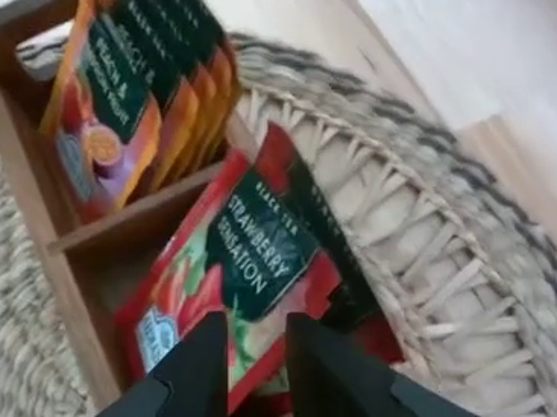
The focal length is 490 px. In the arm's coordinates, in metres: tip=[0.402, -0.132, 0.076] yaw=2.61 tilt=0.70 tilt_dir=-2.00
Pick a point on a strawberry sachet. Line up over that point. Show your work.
Strawberry sachet: pixel (231, 278)
Going straight down, the gripper lands at: (256, 335)
Offset right in the picture ≈ -0.006 m
Offset up in the picture ≈ 0.015 m
Picture right, in the arm's axes = (cos(yaw), sin(yaw)) = (cos(2.61), sin(2.61)) = (-0.862, 0.507)
Picture up, in the arm's axes = (-sin(yaw), cos(yaw)) = (-0.507, -0.862)
Move = offset right × picture right + offset up × picture up = -0.006 × (-0.862, 0.507) + 0.015 × (-0.507, -0.862) = (-0.002, -0.016) m
New position = tip + move = (0.402, -0.132) + (-0.002, -0.016) = (0.400, -0.148) m
Distance to move = √((-0.002)² + (-0.016)²) = 0.016 m
Lined up before the move (within 0.02 m)? 0.016 < 0.02, so yes
